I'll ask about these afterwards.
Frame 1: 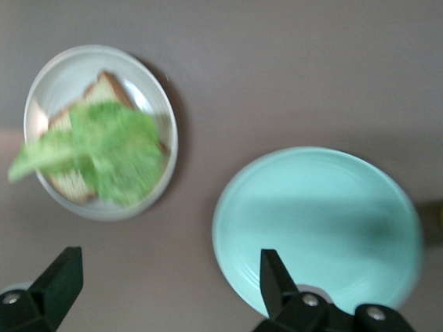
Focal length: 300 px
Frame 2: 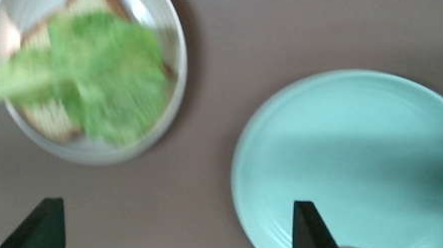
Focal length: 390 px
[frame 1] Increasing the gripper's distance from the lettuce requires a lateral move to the right.
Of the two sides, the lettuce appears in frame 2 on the left.
